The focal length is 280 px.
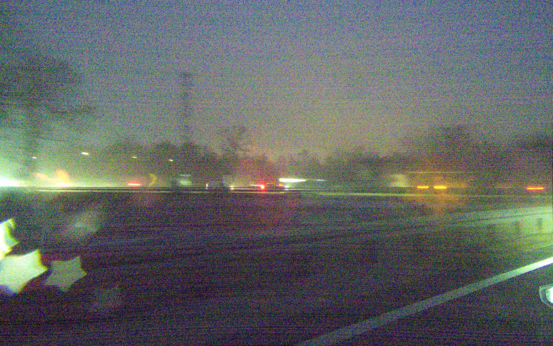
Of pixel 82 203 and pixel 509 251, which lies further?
pixel 82 203

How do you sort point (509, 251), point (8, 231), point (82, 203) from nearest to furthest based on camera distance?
point (509, 251) → point (8, 231) → point (82, 203)

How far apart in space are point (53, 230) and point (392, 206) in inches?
567

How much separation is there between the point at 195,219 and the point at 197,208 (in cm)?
346

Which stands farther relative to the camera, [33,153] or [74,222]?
[33,153]

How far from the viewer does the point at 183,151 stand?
28.9 meters

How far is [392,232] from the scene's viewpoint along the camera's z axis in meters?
4.68

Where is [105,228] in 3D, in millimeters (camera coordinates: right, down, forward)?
(-4669, 1375, 7651)

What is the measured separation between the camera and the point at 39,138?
26.6m

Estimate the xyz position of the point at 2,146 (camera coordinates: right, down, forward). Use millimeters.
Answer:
(-28085, -2840, 28867)

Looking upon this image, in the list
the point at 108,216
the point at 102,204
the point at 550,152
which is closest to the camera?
the point at 108,216

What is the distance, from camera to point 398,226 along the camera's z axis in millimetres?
4767

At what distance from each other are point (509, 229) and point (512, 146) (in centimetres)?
9303

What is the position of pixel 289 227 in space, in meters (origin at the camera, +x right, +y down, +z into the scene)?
(0.30, 1.39, 7.81)

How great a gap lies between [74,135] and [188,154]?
33.7ft

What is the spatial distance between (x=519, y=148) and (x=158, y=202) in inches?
3808

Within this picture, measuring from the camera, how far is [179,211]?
37.9 feet

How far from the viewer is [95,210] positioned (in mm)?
11386

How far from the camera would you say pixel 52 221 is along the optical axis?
336 inches

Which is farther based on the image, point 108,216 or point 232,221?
point 108,216

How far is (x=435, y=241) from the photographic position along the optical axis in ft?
18.0

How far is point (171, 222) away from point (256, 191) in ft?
69.4

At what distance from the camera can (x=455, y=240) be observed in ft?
20.0
